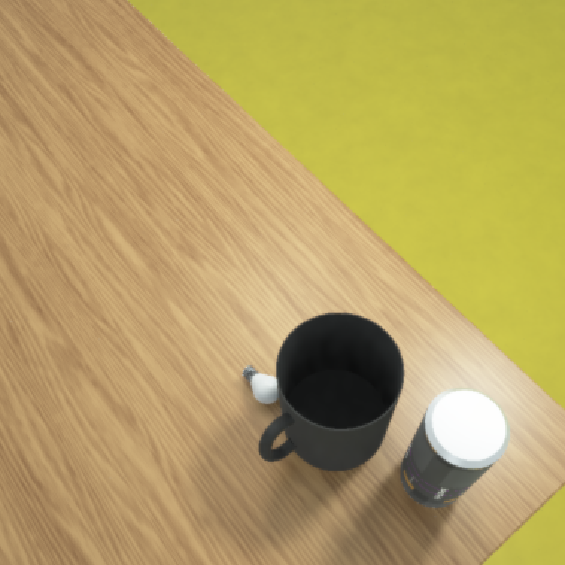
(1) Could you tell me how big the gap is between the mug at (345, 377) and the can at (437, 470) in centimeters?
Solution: 2.0
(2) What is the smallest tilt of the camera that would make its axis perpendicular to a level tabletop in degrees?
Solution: 32
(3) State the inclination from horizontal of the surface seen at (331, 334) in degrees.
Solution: 90
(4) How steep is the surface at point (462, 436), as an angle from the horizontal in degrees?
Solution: 0
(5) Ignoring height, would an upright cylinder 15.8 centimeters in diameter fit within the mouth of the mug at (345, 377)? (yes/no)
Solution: No.
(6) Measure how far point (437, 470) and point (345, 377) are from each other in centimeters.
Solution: 15.1
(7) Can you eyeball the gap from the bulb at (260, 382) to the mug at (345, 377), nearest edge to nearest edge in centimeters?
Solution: 0.6
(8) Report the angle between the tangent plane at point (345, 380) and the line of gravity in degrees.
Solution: 89
